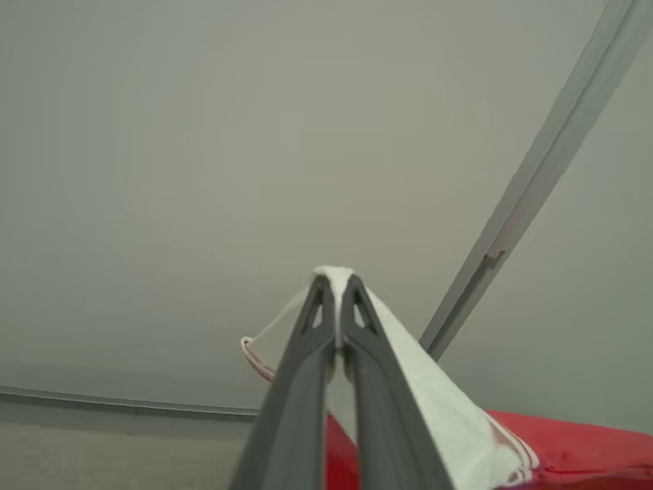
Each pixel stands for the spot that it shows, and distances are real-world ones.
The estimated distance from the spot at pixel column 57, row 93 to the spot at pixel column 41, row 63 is 0.027 meters.
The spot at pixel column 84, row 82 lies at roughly 0.332 meters from the camera.
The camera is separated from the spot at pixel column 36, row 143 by 0.356 meters.
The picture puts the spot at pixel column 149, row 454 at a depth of 0.329 meters.
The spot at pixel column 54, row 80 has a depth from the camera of 0.329 meters.
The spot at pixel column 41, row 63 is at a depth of 0.320 meters.
